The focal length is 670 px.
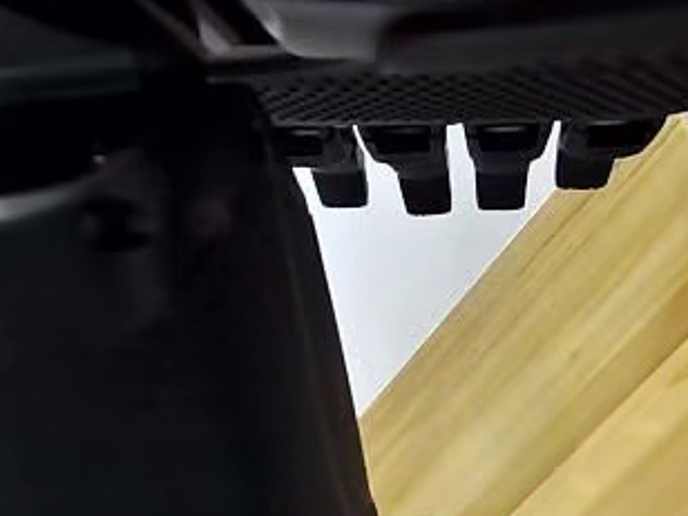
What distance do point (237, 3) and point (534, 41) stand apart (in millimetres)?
25

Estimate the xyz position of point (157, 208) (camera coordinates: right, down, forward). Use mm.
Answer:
(-14, -4, 54)

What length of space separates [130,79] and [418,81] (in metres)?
0.026

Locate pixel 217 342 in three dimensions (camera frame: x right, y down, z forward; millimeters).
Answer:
(-10, 7, 55)

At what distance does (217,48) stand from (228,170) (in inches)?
0.43

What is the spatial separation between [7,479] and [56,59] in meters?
0.032

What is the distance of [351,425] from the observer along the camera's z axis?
0.080 meters

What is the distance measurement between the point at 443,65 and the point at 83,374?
0.128ft

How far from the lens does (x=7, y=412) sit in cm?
5.1

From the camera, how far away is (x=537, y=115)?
2.97 inches

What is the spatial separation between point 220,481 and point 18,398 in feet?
0.052

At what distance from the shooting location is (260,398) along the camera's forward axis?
58mm

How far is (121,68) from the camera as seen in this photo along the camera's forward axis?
0.057 metres

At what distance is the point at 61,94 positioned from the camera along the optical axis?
56 mm

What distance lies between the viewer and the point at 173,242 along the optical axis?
5.4 cm

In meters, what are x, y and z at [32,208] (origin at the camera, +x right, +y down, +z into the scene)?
(-0.022, -0.003, 0.051)

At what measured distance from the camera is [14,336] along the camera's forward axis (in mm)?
51

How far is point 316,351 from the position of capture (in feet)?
0.223
